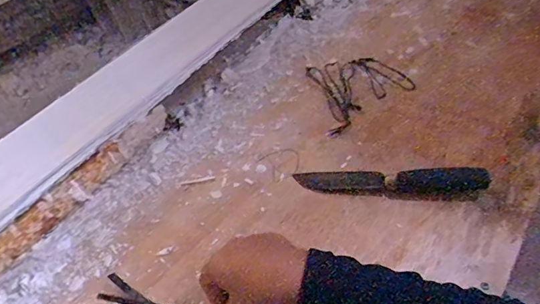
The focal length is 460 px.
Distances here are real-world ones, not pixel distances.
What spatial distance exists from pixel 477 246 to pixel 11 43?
224.0cm

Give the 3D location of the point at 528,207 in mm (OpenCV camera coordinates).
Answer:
(277, 59, 476)

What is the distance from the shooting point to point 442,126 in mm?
577

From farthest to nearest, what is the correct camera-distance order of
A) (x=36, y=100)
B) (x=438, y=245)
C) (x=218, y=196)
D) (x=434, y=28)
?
1. (x=36, y=100)
2. (x=434, y=28)
3. (x=218, y=196)
4. (x=438, y=245)

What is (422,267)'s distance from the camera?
0.450 m

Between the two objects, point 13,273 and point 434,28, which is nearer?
point 13,273

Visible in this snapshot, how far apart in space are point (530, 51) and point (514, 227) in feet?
1.000

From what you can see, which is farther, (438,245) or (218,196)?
(218,196)

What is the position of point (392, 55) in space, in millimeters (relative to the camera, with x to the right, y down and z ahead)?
(188, -147, 692)

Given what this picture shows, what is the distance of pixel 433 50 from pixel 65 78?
1.979 m

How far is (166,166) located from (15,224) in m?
0.177

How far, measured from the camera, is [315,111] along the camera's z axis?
63.2 centimetres

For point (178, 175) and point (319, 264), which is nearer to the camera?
point (319, 264)

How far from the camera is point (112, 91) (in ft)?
1.920

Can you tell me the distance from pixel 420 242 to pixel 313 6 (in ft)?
1.636

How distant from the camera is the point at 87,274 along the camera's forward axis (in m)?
0.491

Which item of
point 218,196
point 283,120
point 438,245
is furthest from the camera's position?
point 283,120

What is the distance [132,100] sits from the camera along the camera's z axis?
1.896ft

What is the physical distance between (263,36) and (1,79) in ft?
5.910

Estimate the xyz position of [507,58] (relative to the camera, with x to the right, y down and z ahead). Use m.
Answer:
(0.356, -0.140, 0.672)

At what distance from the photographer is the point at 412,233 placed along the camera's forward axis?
47.6 cm

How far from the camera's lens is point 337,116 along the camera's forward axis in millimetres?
616

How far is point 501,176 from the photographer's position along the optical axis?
19.71 inches
